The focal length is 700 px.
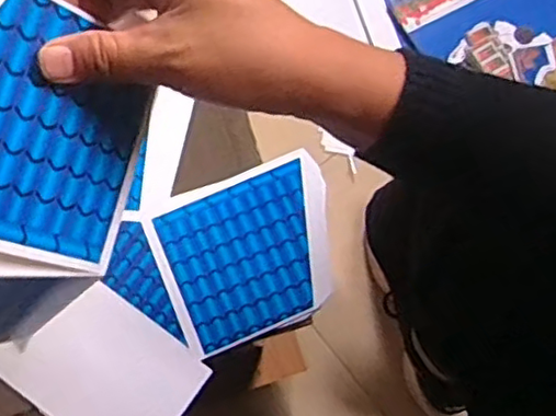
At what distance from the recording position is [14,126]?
30.5 cm

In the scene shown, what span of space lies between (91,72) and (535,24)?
2.454 ft

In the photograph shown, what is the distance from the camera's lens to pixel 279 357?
2.497 ft

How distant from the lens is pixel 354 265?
83.2 cm

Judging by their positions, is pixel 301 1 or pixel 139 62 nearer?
pixel 139 62

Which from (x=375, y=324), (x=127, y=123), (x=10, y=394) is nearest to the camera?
(x=127, y=123)

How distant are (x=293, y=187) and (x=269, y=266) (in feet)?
0.208

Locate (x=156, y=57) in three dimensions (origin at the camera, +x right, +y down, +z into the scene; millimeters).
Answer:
(-52, -65, 298)

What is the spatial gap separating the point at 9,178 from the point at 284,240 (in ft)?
0.812

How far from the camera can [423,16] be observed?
0.907m

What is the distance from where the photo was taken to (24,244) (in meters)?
0.320

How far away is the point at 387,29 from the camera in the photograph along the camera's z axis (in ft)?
2.989

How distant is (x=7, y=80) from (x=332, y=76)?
0.141m

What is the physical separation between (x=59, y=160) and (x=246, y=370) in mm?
542

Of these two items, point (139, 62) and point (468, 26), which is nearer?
point (139, 62)

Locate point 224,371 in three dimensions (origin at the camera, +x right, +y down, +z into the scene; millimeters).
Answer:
(-63, 194, 820)

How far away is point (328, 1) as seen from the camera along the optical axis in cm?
92.3

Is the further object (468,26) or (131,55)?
(468,26)

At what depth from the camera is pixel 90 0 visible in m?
0.324

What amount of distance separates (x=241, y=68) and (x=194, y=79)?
2.1 cm

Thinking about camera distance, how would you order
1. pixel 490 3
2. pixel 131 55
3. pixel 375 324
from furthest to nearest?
1. pixel 490 3
2. pixel 375 324
3. pixel 131 55

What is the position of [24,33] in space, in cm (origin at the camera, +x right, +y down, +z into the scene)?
(-11.0, -7.6, 30.0)

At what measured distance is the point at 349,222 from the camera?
2.724 feet
